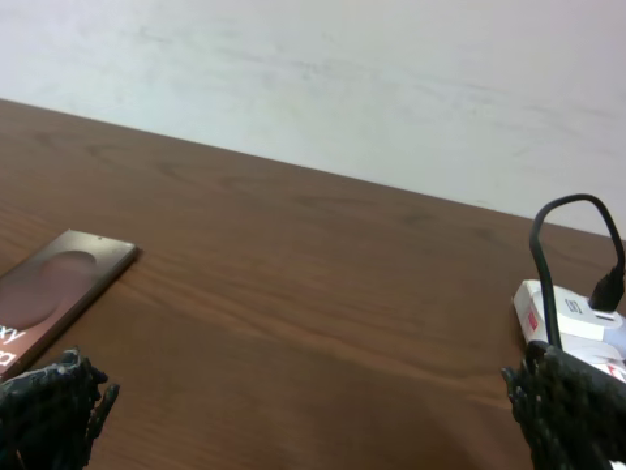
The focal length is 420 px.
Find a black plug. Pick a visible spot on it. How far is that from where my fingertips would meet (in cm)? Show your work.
Where the fingertips would meet: at (295, 388), depth ≈ 9.5 cm
Black plug: at (608, 293), depth ≈ 30.9 cm
Forward = object depth − fingertip depth = 30.9 − 9.5 = 21.4 cm
Right of the fingertips ≈ 23.1 cm
Down from the fingertips ≈ 1.0 cm
Distance = √(forward² + right² + down²) = √(21.4² + 23.1² + 1.0²) = 31.5 cm
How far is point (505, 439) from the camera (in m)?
0.269
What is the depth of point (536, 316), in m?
0.340
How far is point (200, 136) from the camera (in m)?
0.640
